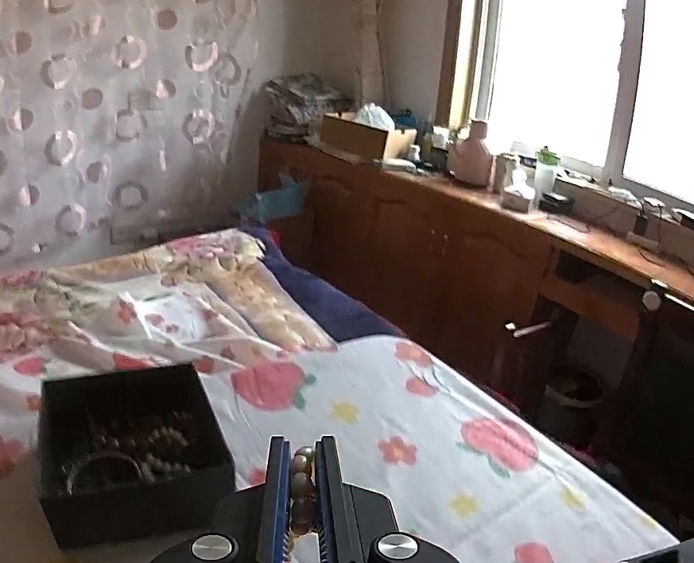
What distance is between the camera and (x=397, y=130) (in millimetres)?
1818

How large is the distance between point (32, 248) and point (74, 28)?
0.932 metres

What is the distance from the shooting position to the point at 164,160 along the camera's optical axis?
1.995 meters

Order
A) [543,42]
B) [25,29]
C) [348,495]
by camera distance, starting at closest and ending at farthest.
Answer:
[348,495], [25,29], [543,42]

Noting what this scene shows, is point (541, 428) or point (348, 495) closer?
point (348, 495)

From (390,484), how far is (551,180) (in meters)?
1.549

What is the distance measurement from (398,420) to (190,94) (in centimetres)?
192.9

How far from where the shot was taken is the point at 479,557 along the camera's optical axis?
296 mm

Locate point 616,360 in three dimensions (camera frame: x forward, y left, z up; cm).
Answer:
(148.9, -93.6, -24.9)

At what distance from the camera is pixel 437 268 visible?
5.390ft

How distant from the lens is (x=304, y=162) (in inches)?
81.90

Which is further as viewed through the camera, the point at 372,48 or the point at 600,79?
the point at 372,48

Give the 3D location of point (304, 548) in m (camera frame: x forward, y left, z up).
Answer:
(0.291, 0.026, -0.177)

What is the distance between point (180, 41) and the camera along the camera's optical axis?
182.7 cm

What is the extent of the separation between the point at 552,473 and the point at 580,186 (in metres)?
1.435

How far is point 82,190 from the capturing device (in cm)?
181.6

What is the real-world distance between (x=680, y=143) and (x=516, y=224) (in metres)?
0.747

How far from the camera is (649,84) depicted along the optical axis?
55.14 inches

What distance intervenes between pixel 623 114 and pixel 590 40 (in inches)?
13.36

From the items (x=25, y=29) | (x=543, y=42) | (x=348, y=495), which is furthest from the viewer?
(x=543, y=42)

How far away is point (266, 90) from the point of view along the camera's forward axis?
2.200 meters

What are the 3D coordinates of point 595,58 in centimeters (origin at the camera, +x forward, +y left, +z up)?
(157.5, -96.6, 87.7)

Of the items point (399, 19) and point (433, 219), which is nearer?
point (433, 219)
